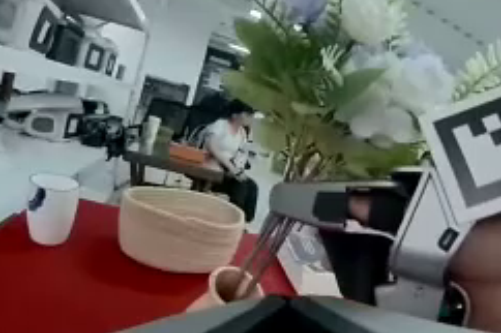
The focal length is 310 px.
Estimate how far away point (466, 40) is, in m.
3.861
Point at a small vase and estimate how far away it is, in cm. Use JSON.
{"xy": [224, 282], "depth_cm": 25.9}
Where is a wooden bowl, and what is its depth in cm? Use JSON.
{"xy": [172, 230], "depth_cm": 44.1}
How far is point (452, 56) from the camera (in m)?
4.508
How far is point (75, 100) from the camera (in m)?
1.580
